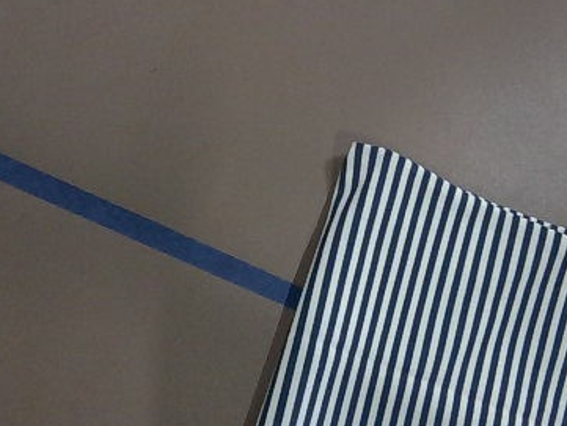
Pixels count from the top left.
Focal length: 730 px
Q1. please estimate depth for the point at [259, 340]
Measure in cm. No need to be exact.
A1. 30 centimeters.

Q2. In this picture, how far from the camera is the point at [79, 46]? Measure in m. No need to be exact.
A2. 0.32 meters.

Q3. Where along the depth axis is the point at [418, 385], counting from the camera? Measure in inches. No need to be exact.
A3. 12 inches.

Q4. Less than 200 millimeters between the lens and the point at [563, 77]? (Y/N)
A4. N.

